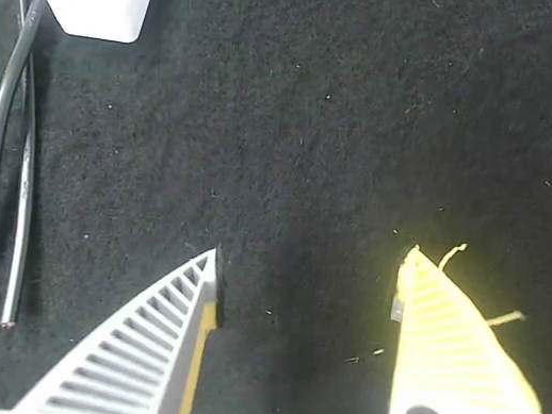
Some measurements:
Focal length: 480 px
Question: Is it the spot at pixel (306, 377) or the spot at pixel (502, 129) that's closer to the camera?
Answer: The spot at pixel (306, 377)

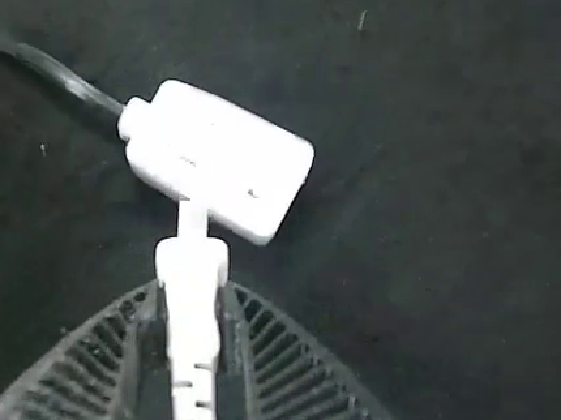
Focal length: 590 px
Question: Is it the spot at pixel (167, 153) or the spot at pixel (98, 342) that's closer to the camera?
Answer: The spot at pixel (98, 342)

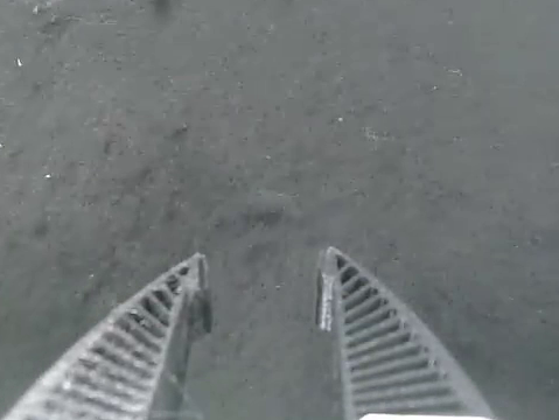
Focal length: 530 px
Question: Is it the spot at pixel (14, 235) or the spot at pixel (236, 60) that's closer to the camera?
Answer: The spot at pixel (14, 235)

